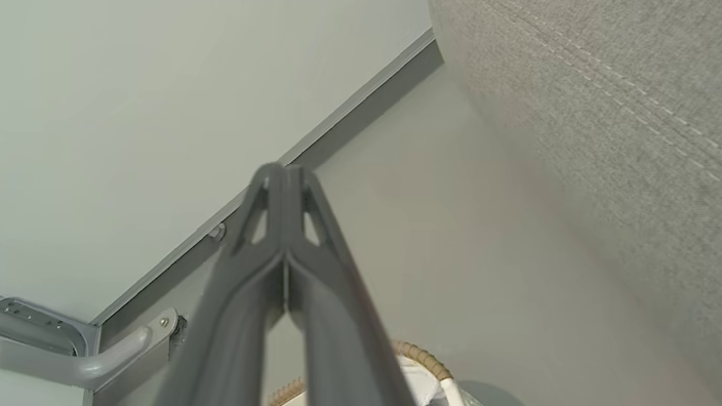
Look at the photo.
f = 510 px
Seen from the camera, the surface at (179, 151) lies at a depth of 70.3 cm.
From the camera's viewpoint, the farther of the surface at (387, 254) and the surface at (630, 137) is the surface at (387, 254).
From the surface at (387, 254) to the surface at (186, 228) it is 34.5 cm.
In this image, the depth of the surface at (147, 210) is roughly 75.7 cm.
